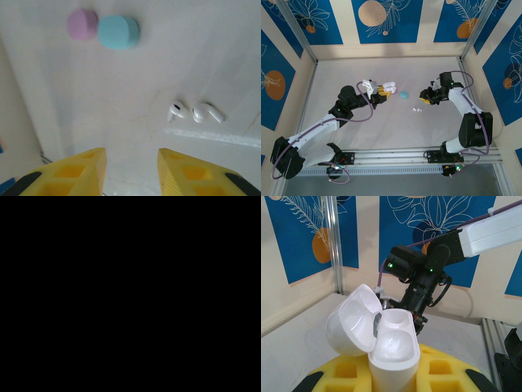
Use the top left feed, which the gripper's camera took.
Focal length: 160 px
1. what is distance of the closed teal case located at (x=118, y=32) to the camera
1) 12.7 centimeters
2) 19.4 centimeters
2)
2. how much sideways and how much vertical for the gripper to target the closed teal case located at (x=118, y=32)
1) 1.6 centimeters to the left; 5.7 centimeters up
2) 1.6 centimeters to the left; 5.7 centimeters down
1)
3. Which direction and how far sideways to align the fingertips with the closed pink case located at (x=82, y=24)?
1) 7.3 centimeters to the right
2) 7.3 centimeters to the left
2)
